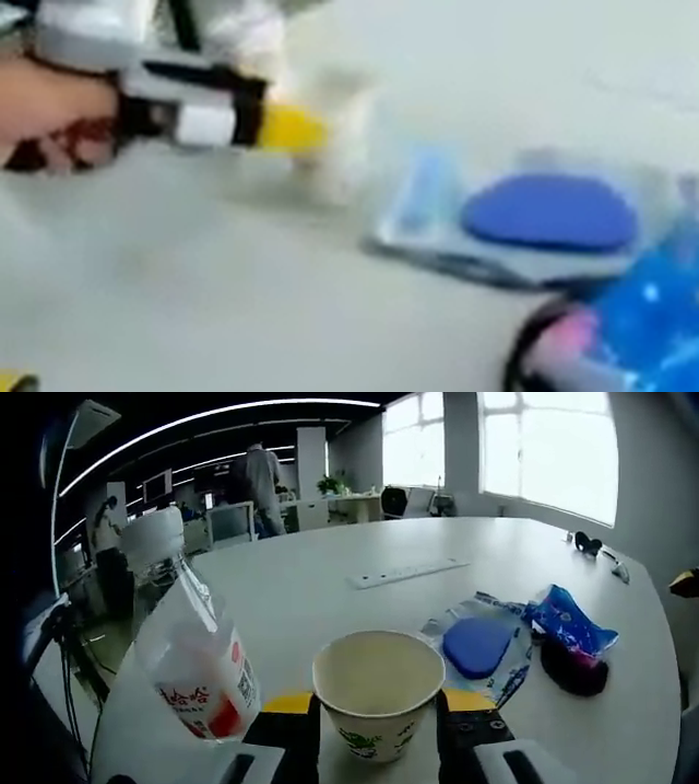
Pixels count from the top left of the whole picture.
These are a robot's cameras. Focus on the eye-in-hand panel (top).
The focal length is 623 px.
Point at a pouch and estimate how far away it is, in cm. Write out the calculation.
Pixel: (542, 217)
Opposite edges: (465, 201), (637, 219)
Size in pixels = √((637 - 465)² + (219 - 201)²) = 173 px
Real size ≈ 11.1 cm
Depth = focal length · real size / size in pixels = 623 · 11.1 / 173 = 40.0 cm
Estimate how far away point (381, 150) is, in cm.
49.5
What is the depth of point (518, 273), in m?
0.340
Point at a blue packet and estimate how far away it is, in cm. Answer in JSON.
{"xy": [697, 326], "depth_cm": 24.1}
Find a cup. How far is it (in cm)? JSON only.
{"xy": [349, 141], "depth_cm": 42.9}
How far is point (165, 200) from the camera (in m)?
0.461
